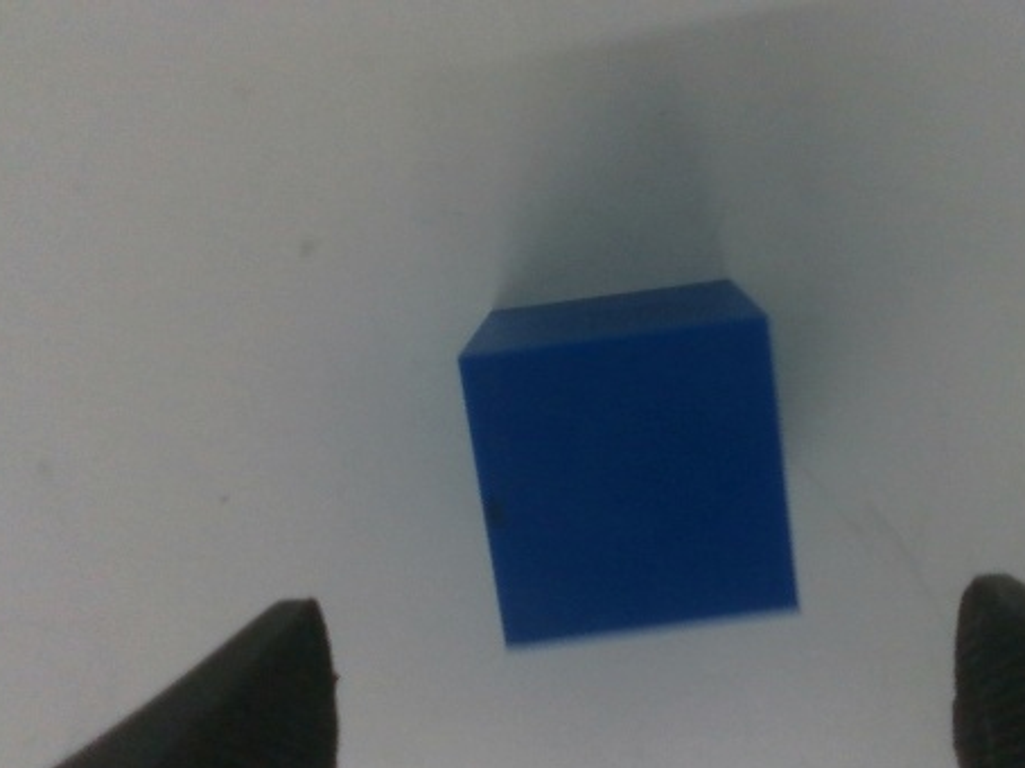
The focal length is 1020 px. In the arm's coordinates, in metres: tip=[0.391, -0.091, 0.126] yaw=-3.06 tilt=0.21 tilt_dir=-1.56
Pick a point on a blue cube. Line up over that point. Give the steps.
Blue cube: at (626, 464)
Going straight down, the gripper lands at: (648, 536)
Error right in the picture ≈ -0.003 m
Error up in the picture ≈ 0.012 m
Picture right, in the arm's axes = (cos(yaw), sin(yaw)) = (cos(-3.06), sin(-3.06)) = (-0.997, -0.082)
Picture up, in the arm's axes = (-sin(yaw), cos(yaw)) = (0.082, -0.997)
Move = error right × picture right + error up × picture up = -0.003 × (-0.997, -0.082) + 0.012 × (0.082, -0.997) = (0.004, -0.012) m
Goal = tip + move = (0.391, -0.091) + (0.004, -0.012) = (0.395, -0.103) m
Distance to move = √(0.004² + (-0.012)²) = 0.013 m
Lined up to begin with (within 0.02 m)? 0.013 < 0.02, so yes
